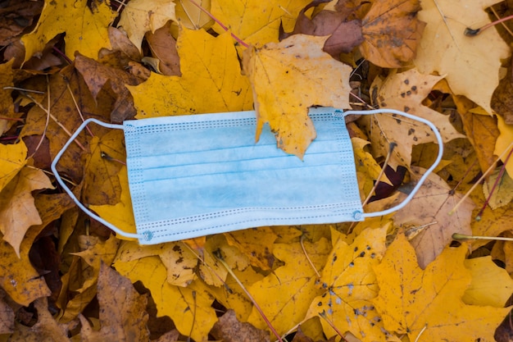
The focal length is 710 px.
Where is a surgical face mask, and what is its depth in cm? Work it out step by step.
Location: (235, 174)
Edge pixels: (58, 180), (438, 161)
Apparent span = sqrt((438 - 58)^2 + (180 - 161)^2) = 380 px
True span: about 28.8 cm
Depth = focal length * true span / apparent span = 710 * 28.8 / 380 = 53.8 cm
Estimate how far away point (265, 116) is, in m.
0.509
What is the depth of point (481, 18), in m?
0.517
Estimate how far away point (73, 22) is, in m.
0.552
